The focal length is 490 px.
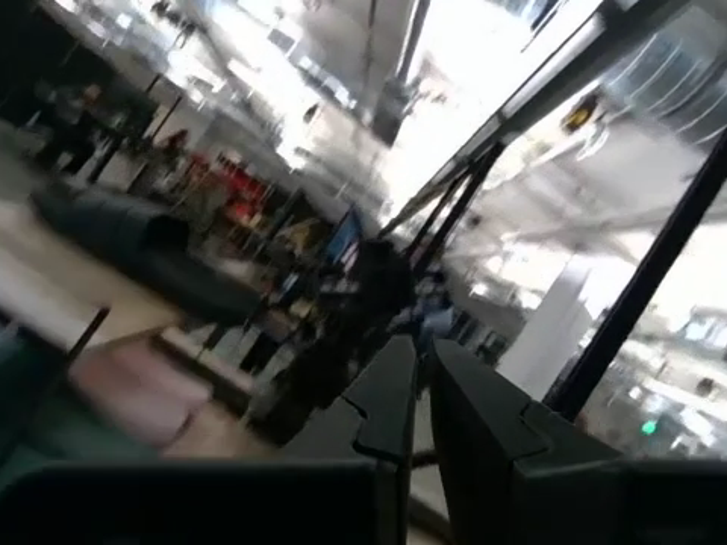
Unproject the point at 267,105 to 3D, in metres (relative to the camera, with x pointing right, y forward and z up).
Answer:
(-0.999, 5.176, 1.748)

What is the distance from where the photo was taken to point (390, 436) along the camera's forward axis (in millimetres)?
62

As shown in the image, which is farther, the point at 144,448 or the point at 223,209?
the point at 223,209

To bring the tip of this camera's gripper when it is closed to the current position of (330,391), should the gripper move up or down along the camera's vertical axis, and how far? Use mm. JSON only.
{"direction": "down", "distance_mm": 168}

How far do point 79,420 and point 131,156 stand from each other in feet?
17.40

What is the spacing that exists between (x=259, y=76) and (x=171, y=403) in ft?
16.87

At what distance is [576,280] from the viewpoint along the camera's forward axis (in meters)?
4.71

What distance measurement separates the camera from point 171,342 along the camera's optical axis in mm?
811

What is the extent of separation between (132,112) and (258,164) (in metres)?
1.35

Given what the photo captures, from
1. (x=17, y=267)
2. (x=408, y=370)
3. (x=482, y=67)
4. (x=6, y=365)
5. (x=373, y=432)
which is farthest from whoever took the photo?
(x=482, y=67)

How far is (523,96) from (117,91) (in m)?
4.27

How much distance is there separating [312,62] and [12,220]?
5.16 metres

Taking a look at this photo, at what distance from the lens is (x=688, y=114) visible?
2446 mm

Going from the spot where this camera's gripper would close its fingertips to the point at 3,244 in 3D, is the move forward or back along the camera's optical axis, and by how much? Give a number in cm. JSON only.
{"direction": "forward", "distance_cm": 27.9}

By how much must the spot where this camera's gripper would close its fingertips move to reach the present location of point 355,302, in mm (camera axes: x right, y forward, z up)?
(-26, 588, -22)

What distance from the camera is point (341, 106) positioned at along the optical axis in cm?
516.9

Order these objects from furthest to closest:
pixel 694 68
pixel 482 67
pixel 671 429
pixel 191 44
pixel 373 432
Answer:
pixel 191 44, pixel 671 429, pixel 482 67, pixel 694 68, pixel 373 432

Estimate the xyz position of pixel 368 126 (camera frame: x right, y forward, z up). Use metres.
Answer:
(0.061, 5.161, 1.533)

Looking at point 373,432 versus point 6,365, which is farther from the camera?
point 6,365

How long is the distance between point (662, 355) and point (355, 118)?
3933 mm

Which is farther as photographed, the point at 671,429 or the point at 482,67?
the point at 671,429

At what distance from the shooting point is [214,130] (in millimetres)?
5169

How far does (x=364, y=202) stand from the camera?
5191mm

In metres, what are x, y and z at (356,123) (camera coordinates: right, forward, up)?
(-0.066, 5.163, 1.564)

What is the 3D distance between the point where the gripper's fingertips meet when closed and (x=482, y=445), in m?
0.04

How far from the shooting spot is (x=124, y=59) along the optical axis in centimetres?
506.0

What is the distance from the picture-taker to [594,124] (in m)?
3.59
